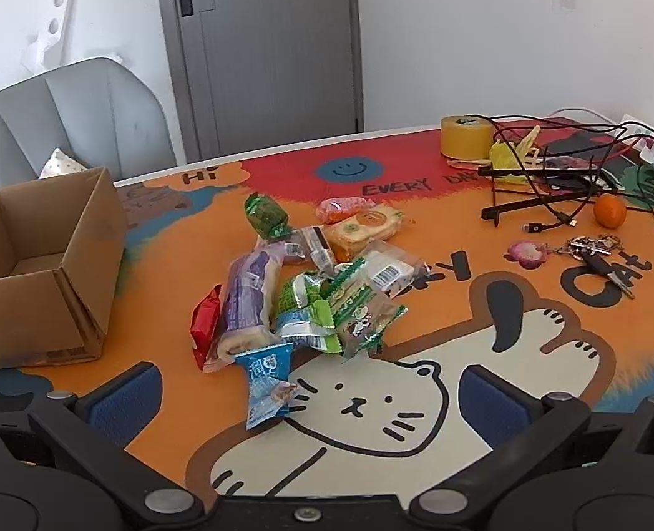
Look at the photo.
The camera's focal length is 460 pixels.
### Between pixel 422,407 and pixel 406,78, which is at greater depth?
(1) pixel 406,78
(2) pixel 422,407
1

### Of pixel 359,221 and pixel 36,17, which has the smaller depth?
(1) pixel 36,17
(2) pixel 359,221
2

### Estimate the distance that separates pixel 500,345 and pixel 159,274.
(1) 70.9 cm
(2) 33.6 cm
2

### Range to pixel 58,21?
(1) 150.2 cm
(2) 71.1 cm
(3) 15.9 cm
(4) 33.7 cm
1

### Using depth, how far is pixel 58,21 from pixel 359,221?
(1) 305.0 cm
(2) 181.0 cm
2

